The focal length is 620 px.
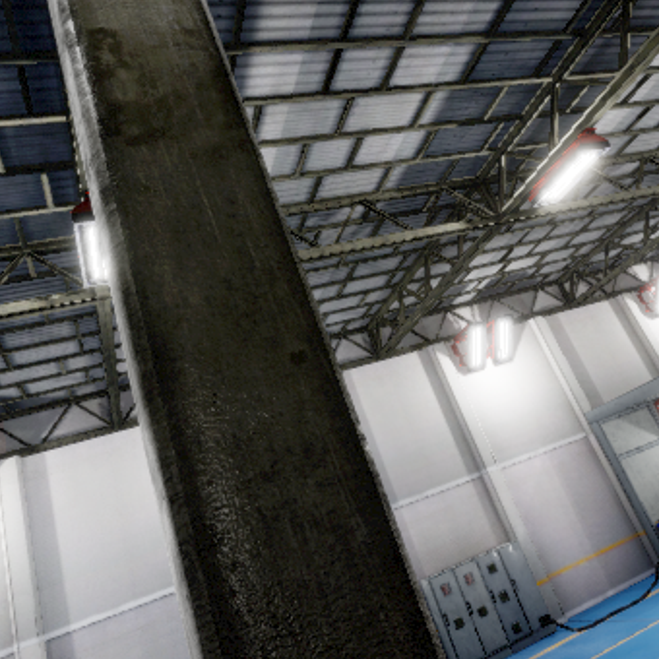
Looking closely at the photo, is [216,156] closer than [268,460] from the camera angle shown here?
No

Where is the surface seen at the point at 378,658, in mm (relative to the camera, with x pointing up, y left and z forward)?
(-601, -94, 1231)

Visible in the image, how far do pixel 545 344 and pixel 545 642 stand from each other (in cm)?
860

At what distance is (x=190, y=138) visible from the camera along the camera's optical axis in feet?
5.23

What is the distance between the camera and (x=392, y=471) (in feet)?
57.8

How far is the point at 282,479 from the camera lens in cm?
131

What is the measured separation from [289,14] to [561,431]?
16094mm

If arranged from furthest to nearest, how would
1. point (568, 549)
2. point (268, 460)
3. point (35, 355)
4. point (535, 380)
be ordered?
point (535, 380)
point (568, 549)
point (35, 355)
point (268, 460)

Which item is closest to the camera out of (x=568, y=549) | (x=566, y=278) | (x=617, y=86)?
(x=617, y=86)

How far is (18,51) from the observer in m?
6.24

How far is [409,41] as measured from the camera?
803cm

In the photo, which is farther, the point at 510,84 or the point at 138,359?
the point at 510,84

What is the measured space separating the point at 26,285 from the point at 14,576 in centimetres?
727

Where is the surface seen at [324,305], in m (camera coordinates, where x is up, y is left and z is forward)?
(0.72, 0.11, 16.37)

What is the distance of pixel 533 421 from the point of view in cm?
1937

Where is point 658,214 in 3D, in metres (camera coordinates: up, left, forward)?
(3.69, -10.31, 19.00)

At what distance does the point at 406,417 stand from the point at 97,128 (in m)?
17.3

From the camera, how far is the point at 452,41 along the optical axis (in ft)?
27.3

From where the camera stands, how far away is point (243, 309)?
1440mm

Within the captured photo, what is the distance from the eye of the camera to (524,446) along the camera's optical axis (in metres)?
18.9

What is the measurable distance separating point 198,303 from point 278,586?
606 mm

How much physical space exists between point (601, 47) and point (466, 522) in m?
12.6

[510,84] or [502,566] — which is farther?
[502,566]
